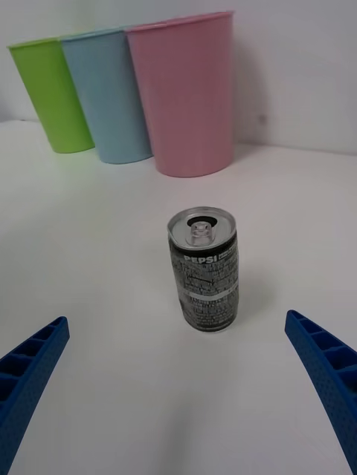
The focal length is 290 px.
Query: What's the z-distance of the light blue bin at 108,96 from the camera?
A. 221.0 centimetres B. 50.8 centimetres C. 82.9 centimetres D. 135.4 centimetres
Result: B. 50.8 centimetres
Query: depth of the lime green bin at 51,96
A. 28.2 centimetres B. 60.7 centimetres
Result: B. 60.7 centimetres
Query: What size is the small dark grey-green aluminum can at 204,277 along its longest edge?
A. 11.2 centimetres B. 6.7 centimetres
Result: A. 11.2 centimetres
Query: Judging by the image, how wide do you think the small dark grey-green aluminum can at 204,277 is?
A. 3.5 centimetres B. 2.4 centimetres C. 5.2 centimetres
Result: C. 5.2 centimetres
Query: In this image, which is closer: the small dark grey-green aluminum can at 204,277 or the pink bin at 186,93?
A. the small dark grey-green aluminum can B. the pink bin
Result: A. the small dark grey-green aluminum can
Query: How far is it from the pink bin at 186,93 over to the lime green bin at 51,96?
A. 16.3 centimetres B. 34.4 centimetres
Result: B. 34.4 centimetres
